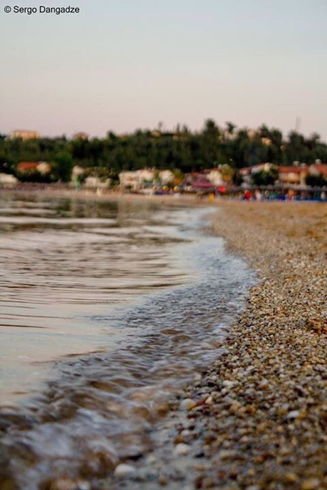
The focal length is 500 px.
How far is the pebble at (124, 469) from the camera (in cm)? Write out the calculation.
Opposite edges: (114, 473), (134, 467)
True size ≈ 13.9 cm
Apparent size = sqrt((134 - 114)^2 + (473 - 467)^2) = 21 px
Depth = focal length * true size / apparent size = 500 * 13.9 / 21 = 331.0 cm
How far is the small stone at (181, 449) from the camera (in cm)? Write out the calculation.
Opposite edges: (174, 449), (190, 449)
True size ≈ 11.1 cm
Apparent size = 190 - 174 = 16 px
Depth = focal length * true size / apparent size = 500 * 11.1 / 16 = 346.9 cm
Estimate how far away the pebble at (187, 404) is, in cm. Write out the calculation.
Opposite edges: (180, 403), (195, 403)
True size ≈ 12.9 cm
Apparent size = 195 - 180 = 15 px
Depth = focal length * true size / apparent size = 500 * 12.9 / 15 = 430.0 cm
